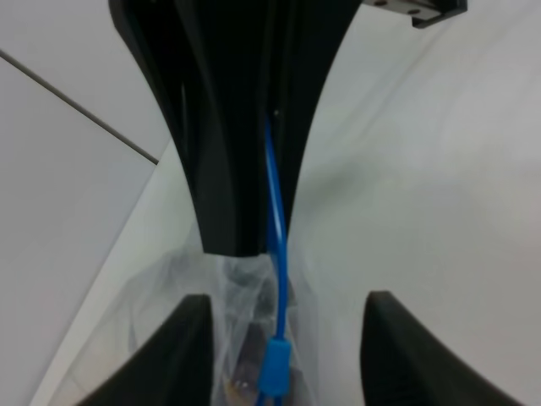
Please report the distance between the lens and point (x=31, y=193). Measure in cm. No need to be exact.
54 cm.
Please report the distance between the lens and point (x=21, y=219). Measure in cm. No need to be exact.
53 cm.
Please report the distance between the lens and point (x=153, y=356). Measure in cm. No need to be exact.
9 cm.
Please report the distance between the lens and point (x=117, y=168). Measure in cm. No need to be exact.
62 cm.
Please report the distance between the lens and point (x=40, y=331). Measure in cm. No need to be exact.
53 cm.
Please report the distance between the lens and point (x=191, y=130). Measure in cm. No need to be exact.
17 cm.
